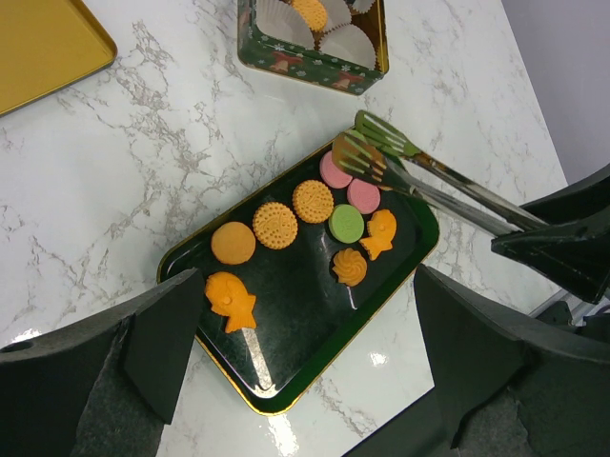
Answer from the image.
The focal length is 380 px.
1. Which edge should a side-to-side scan start from, left or right, if the round cookie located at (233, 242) is meant to come ahead of the swirl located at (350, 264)?
left
2. Would at least one of these be false in the camera view: 'the swirl is left of the gripper', 'the gripper is right of the swirl'?
yes
